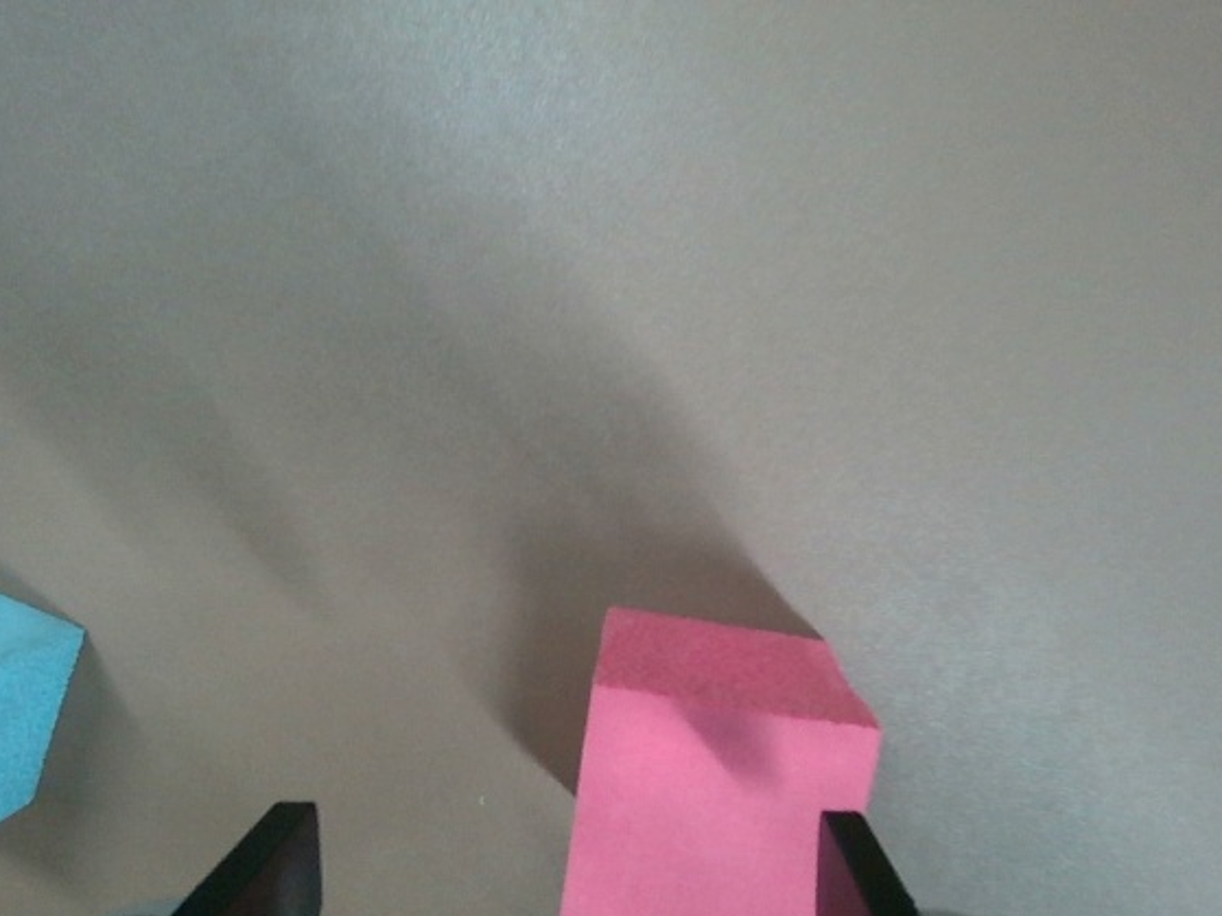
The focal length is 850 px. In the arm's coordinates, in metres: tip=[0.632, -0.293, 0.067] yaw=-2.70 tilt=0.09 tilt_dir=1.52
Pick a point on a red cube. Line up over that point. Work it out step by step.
Red cube: at (713, 820)
Going straight down, the gripper lands at: (576, 822)
Gap right in the image ≈ 0.029 m
Gap up in the image ≈ 0.001 m
Image right, in the arm's axes = (cos(yaw), sin(yaw)) = (cos(-2.70), sin(-2.70)) = (-0.904, -0.427)
Image up, in the arm's axes = (-sin(yaw), cos(yaw)) = (0.427, -0.904)
Move = gap right × image right + gap up × image up = 0.029 × (-0.904, -0.427) + 0.001 × (0.427, -0.904) = (-0.026, -0.013) m
Target = tip + move = (0.632, -0.293) + (-0.026, -0.013) = (0.606, -0.306) m
Distance to move = √((-0.026)² + (-0.013)²) = 0.029 m
Already lined up (within 0.02 m)? 0.029 ≥ 0.02, so no
